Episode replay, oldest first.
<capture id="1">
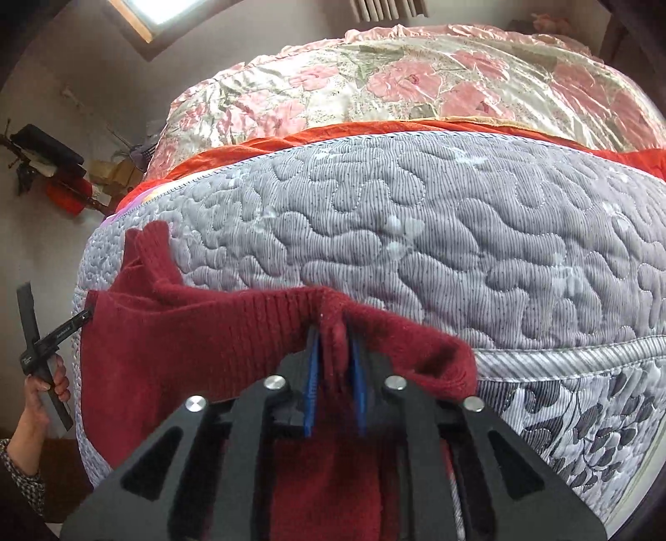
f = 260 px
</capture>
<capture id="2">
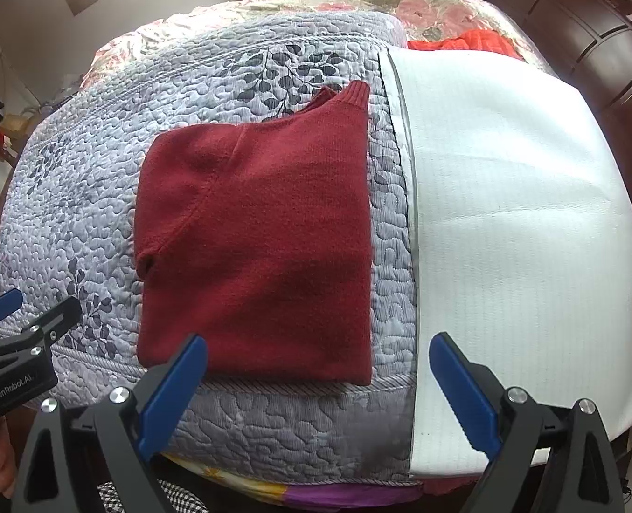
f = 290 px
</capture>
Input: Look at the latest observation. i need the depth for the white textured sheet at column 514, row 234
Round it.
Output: Estimated at 25 cm.
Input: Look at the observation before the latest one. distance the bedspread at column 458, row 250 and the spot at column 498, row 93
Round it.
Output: approx 59 cm
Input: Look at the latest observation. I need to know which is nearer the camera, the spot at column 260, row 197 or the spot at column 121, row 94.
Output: The spot at column 260, row 197 sits closer.
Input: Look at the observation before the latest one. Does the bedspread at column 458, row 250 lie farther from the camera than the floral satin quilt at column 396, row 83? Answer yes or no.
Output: No.
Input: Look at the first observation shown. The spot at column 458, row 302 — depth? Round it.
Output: I'd estimate 11 cm.
